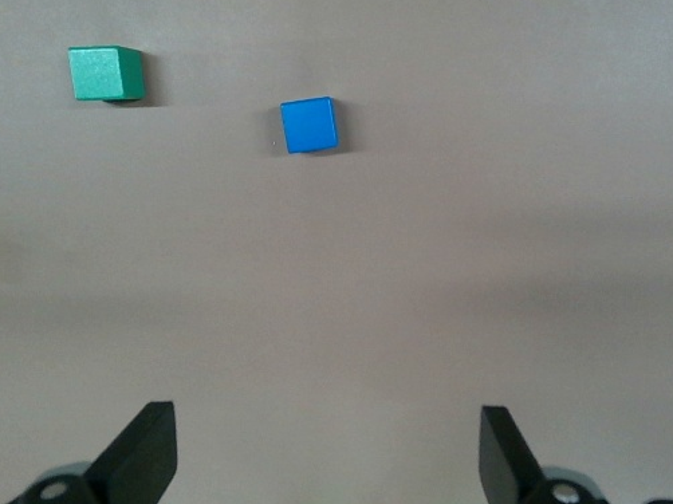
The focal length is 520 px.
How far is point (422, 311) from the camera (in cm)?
60.1
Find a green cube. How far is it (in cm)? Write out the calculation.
Pixel: (106, 73)
Opposite edges: (106, 46), (106, 99)
Size in pixels = 99 − 46 = 53 px
Physical size ≈ 5.0 cm
Distance from the camera = focal length × physical size / size in pixels = 520 × 5.0 / 53 = 49.1 cm
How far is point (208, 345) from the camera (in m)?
0.609
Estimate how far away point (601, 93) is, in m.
0.548
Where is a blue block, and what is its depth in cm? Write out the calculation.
Pixel: (306, 118)
Opposite edges: (305, 100), (313, 150)
Size in pixels = √((313 − 305)² + (150 − 100)²) = 51 px
Physical size ≈ 4.9 cm
Distance from the camera = focal length × physical size / size in pixels = 520 × 4.9 / 51 = 50.0 cm
